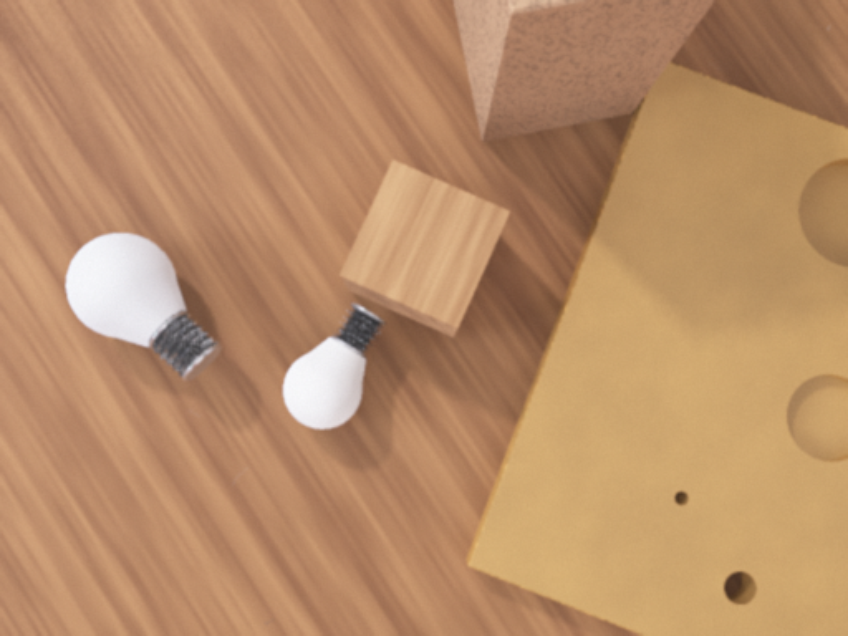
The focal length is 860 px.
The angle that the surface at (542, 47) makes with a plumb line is 0°.
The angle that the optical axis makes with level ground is 85°.
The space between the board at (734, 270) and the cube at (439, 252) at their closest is 3 cm.
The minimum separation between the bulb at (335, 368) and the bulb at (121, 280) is 2 cm.
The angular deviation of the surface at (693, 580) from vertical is 90°.
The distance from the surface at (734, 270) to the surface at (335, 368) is 14 cm.
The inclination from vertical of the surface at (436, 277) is 90°.
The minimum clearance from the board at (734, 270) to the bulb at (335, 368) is 5 cm.
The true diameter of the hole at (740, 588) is 1 cm.
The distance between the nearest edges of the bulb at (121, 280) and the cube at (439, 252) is 5 cm.
